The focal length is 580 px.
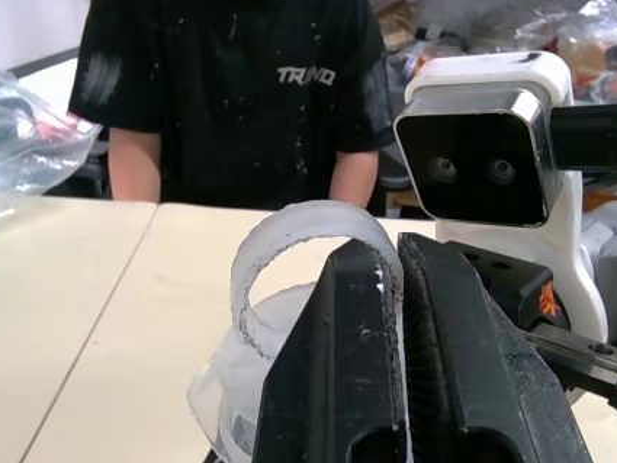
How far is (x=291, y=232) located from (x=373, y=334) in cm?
3.6

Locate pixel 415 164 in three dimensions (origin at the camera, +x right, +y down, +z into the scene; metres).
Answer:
(0.032, -0.020, 0.169)

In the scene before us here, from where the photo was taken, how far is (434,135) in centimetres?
15.7

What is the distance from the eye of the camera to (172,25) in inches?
32.90

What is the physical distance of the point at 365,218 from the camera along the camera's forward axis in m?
0.095

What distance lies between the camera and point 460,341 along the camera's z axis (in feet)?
0.220

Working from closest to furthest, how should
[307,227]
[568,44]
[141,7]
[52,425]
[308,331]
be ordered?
[308,331] → [307,227] → [52,425] → [141,7] → [568,44]

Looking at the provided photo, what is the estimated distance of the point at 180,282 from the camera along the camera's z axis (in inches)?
19.37

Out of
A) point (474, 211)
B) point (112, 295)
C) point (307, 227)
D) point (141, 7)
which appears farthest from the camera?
point (141, 7)

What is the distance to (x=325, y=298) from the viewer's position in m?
0.076

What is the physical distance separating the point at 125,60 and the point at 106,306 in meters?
0.515

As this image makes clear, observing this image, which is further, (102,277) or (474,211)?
(102,277)

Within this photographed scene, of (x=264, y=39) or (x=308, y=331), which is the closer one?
(x=308, y=331)

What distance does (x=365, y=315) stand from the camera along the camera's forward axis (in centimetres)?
7.1

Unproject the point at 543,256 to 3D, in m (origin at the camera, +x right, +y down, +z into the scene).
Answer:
(0.069, 0.007, 0.166)

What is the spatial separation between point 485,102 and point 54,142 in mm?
510

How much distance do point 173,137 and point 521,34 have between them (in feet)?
3.340

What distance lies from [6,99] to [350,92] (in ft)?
1.630

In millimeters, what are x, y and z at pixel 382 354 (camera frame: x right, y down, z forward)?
(8, 14, 65)

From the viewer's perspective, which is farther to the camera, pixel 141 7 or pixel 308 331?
pixel 141 7

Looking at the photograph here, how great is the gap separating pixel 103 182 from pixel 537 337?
0.859m

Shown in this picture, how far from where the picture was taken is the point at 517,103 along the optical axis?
0.138 meters

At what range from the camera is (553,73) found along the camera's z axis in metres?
0.140
